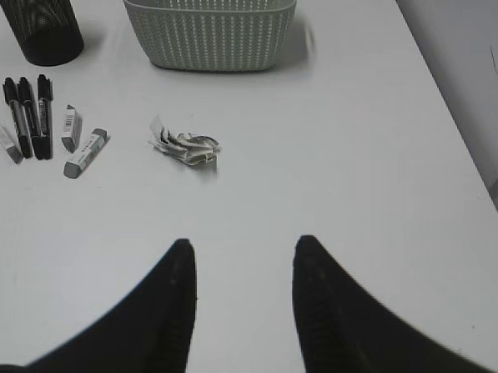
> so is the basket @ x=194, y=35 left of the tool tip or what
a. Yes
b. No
a
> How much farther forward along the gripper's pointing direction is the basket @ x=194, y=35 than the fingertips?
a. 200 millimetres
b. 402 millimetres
b
